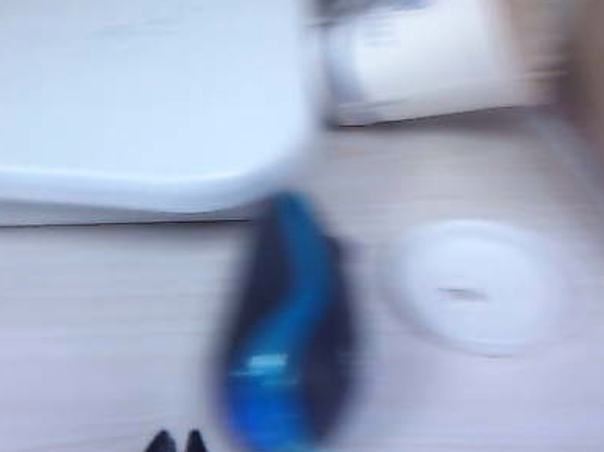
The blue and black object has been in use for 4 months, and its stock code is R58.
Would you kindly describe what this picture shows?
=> A blurry view of a pale surface with a blue and black object that looks like a computer mouse, a round white disc, a large white object with a rounded corner and a whitish container at the top.
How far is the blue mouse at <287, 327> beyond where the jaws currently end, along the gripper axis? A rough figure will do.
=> It's 9 centimetres.
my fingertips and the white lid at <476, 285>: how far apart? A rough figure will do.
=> approx 21 centimetres
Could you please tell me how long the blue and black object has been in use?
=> 4 months
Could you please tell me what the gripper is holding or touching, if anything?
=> The gripper does not appear to be holding or touching anything.
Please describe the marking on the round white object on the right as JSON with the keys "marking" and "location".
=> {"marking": "short dark line", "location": "near the middle"}
